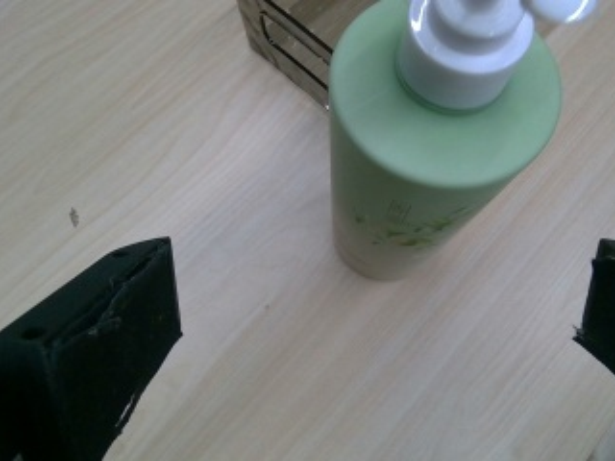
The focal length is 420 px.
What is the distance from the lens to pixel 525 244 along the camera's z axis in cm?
29.8

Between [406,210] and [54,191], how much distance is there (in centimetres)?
30.1

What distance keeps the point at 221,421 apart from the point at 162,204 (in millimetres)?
164

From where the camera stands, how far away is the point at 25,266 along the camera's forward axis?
1.068 ft

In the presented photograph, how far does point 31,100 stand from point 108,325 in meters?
0.38

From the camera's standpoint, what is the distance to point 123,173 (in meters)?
0.34

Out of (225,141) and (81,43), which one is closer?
(225,141)

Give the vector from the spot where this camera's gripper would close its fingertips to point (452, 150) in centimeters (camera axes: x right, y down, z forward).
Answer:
(2.7, -3.3, 1.6)

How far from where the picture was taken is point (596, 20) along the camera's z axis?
1.142 ft

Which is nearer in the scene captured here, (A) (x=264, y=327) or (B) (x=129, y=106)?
(A) (x=264, y=327)

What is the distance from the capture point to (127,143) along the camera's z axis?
34.8 centimetres

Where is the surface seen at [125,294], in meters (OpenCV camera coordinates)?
(-0.031, 0.011, 0.073)

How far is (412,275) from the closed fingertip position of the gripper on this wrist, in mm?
197

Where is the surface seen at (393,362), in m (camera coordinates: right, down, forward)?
(0.060, 0.091, 0.285)

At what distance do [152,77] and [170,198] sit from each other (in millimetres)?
113

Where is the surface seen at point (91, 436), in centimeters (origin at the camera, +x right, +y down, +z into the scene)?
(-3.3, 3.2, 6.6)

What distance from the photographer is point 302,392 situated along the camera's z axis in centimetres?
28.4

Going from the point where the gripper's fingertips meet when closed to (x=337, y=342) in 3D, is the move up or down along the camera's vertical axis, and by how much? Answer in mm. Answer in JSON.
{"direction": "down", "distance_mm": 71}

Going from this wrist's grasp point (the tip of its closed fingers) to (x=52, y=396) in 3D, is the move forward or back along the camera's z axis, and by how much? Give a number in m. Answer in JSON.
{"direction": "back", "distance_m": 0.053}

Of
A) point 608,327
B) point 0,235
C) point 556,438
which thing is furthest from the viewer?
point 0,235

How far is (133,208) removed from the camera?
331 mm

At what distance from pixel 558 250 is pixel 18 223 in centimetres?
40.9

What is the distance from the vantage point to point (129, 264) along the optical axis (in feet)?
0.26

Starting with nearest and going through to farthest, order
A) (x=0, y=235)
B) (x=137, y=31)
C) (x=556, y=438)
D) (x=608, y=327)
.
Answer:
(x=608, y=327), (x=556, y=438), (x=0, y=235), (x=137, y=31)

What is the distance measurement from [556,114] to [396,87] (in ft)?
0.17

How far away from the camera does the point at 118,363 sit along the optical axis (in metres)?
0.07

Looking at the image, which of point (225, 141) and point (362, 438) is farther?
point (225, 141)
